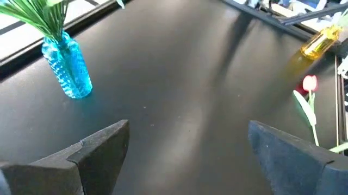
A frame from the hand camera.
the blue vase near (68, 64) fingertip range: 27cm
